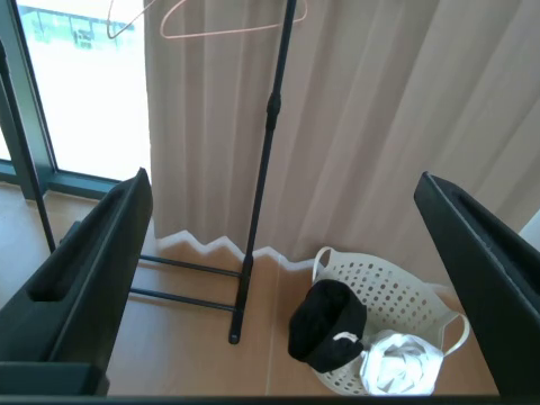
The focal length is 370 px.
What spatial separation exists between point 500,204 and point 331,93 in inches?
28.85

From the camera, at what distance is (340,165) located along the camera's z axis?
1.269m

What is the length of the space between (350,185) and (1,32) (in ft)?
4.444

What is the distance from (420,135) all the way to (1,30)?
4.840ft

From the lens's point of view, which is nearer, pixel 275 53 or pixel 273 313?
pixel 275 53

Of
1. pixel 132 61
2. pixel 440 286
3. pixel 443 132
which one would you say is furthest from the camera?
pixel 440 286

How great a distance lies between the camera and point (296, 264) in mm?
1613

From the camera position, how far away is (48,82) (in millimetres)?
1455

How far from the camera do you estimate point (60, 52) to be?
4.476 feet

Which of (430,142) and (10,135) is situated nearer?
(430,142)

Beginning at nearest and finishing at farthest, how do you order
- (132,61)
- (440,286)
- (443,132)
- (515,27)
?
(515,27) < (443,132) < (132,61) < (440,286)

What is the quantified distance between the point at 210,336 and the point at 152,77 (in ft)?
3.000

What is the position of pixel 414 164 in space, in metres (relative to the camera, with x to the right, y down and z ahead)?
(0.476, -0.125, 1.223)

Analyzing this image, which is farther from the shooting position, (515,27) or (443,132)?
(443,132)

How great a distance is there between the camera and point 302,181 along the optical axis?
1.343m

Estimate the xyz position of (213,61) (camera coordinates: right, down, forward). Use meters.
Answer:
(-0.168, -0.417, 1.070)

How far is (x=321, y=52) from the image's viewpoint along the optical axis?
41.21 inches

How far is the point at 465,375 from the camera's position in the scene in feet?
4.483

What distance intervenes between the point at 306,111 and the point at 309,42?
22.2 centimetres

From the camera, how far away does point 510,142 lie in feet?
3.738

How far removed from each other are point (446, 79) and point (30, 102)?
155.0 centimetres

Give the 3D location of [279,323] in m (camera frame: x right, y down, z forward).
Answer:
(0.036, 0.462, 1.405)

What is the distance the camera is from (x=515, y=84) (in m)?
1.022
